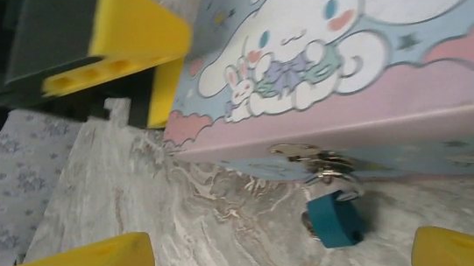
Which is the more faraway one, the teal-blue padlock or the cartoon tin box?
The teal-blue padlock.

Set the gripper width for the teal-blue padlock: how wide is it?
2.3 centimeters.

